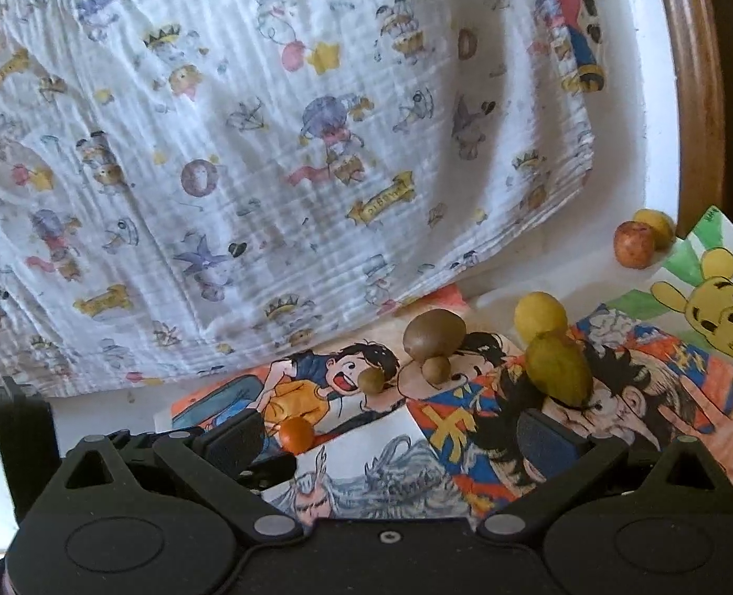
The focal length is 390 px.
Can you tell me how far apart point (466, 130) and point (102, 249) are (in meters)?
0.390

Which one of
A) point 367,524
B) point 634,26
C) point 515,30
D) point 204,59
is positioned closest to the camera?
point 367,524

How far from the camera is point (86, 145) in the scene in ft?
0.913

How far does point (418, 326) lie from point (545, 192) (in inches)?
8.68

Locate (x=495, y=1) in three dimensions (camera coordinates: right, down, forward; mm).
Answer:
(130, -320, 314)

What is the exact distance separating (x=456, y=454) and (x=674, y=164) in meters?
0.502

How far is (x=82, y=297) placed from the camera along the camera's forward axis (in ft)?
1.103

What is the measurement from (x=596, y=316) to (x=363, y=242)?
267 mm

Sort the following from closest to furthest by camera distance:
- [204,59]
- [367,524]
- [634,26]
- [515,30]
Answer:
[367,524], [204,59], [515,30], [634,26]

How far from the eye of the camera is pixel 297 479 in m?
0.306

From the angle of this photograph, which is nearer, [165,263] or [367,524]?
[367,524]

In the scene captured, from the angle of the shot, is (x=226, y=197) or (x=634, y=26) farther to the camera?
(x=634, y=26)

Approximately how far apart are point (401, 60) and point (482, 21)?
11.8cm

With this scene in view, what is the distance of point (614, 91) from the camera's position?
403 mm

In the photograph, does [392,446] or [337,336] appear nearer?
[392,446]

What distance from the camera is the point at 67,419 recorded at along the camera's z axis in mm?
403

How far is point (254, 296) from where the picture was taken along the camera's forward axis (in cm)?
37.6

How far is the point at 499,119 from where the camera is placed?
1.229ft

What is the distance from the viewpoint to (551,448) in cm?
9.6

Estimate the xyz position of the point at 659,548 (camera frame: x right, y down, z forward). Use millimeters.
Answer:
(44, 38, 38)

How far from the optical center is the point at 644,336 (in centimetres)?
32.5

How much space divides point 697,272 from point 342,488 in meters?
0.491

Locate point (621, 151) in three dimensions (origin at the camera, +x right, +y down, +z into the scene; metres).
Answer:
(0.359, -0.215, 0.447)
